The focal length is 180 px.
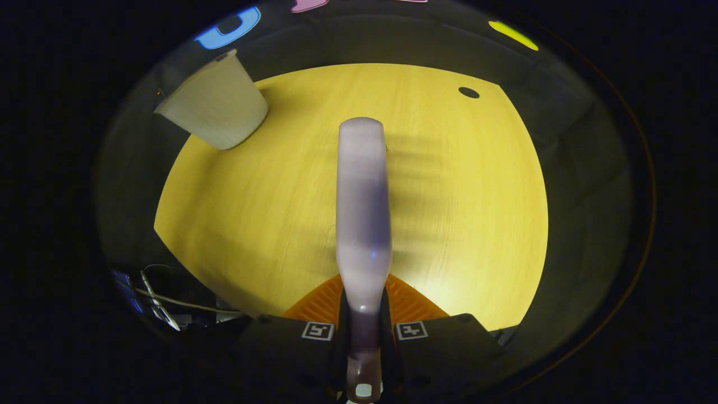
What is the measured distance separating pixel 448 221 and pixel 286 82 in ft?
1.156

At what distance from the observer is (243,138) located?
19.6cm

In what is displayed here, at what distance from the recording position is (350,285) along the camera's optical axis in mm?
89

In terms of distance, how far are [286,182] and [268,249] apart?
3.15 inches

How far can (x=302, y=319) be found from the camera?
0.072 metres

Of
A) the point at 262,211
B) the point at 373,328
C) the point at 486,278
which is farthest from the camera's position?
the point at 262,211

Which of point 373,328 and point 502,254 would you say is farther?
point 502,254

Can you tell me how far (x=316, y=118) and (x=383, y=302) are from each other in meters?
0.224

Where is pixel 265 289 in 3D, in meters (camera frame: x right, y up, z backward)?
(-0.098, -0.097, -0.147)

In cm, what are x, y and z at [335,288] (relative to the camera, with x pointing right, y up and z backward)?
(-1.6, -6.0, -10.3)

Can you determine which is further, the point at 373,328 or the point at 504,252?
the point at 504,252

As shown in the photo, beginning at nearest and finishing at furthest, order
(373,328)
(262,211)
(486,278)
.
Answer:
(373,328) < (486,278) < (262,211)

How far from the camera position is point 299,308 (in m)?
0.081

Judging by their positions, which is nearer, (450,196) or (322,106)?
(450,196)

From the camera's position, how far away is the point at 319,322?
0.065 m

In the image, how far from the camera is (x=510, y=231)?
12.5 cm

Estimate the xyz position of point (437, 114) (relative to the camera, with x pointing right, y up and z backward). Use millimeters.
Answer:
(90, 122, -168)

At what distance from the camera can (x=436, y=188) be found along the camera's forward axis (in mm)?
146

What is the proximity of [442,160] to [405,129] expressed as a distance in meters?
0.054

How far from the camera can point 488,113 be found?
0.527 feet

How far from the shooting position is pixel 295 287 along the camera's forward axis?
0.472 feet

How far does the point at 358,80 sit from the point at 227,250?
1.038 feet

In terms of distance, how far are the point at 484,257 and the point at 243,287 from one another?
0.820ft
